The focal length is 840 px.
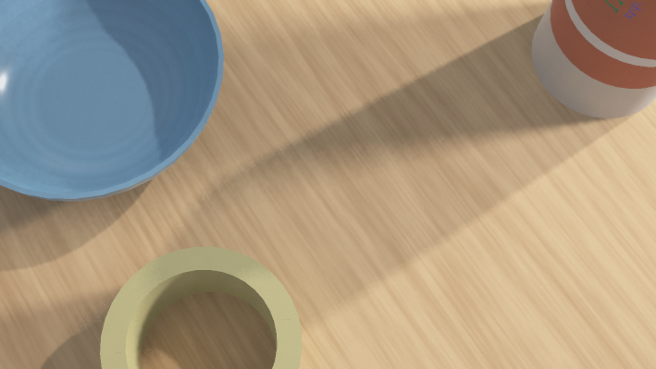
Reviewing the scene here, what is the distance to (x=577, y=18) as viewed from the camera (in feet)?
1.550

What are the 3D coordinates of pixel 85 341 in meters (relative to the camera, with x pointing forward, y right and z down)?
(0.464, -0.135, 0.088)

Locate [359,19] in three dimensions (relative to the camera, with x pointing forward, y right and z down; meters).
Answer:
(0.548, 0.020, -0.107)

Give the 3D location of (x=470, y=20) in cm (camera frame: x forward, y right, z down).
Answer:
(55.3, 9.3, -10.7)

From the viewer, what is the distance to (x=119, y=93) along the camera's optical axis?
51.5 centimetres

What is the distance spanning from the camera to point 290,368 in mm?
418

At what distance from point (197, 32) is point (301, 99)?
0.076m

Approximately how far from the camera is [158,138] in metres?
0.501

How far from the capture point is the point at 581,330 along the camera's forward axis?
18.99 inches

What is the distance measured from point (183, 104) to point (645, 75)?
0.268m

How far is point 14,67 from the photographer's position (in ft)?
1.679

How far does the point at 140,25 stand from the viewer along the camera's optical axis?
1.725 ft

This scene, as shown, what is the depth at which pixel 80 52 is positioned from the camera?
0.524m

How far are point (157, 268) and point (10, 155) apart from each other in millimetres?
125

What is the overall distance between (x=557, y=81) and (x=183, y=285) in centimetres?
25.9

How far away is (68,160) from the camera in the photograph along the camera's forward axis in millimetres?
496
